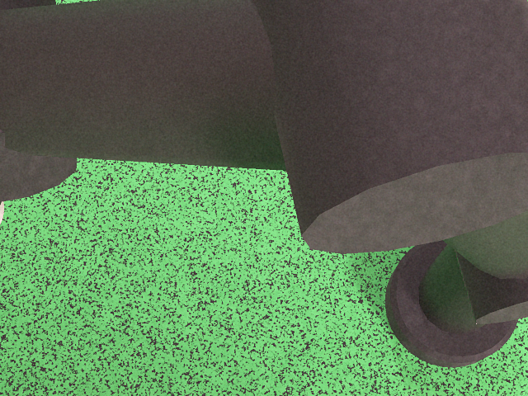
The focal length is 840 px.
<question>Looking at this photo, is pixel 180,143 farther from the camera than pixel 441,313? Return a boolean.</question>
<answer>false</answer>
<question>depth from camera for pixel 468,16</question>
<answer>19.4 cm</answer>
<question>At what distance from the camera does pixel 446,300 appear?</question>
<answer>54.2 cm</answer>
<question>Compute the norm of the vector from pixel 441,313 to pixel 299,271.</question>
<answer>12.6 cm</answer>
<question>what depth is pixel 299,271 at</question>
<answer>65.2 cm</answer>
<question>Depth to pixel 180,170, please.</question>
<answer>67.8 cm</answer>
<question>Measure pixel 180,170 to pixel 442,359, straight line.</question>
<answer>25.2 cm</answer>
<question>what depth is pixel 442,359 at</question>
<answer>59.9 cm</answer>
